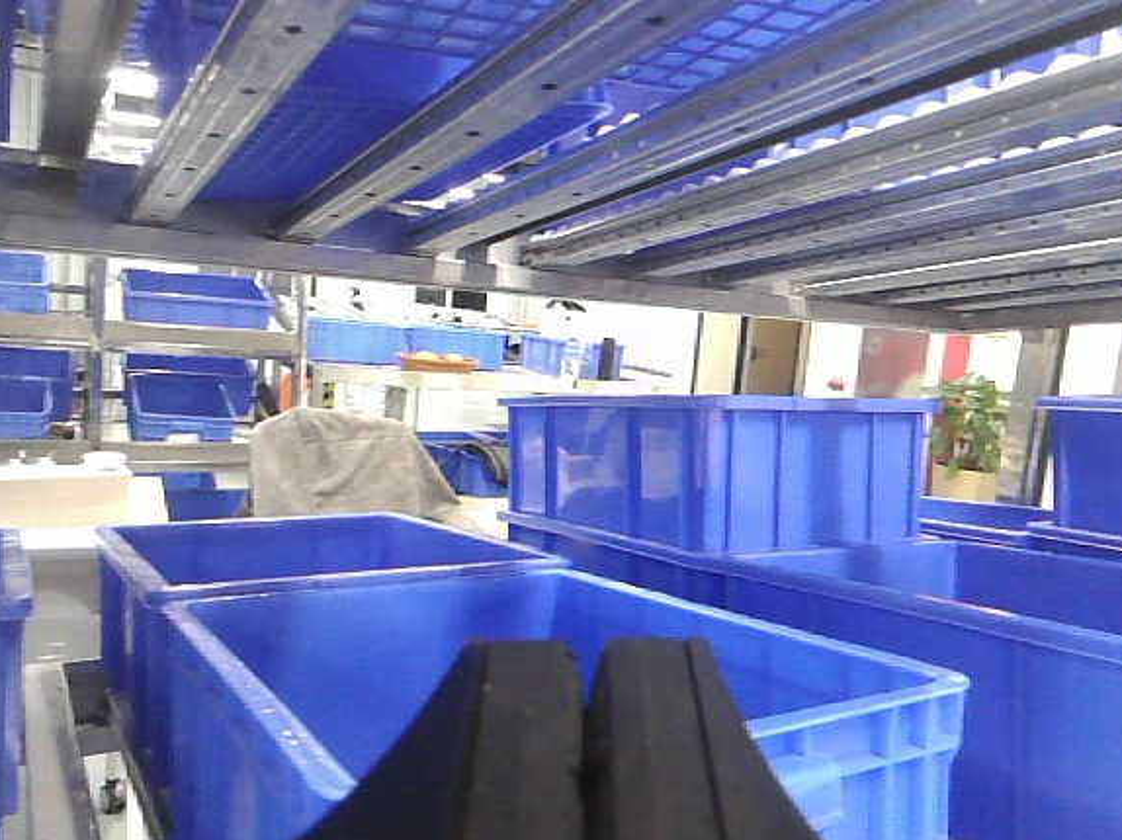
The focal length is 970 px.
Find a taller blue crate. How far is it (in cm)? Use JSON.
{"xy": [698, 473], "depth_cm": 92.4}
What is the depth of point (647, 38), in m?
0.488
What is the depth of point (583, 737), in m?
0.098
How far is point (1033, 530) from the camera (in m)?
1.170
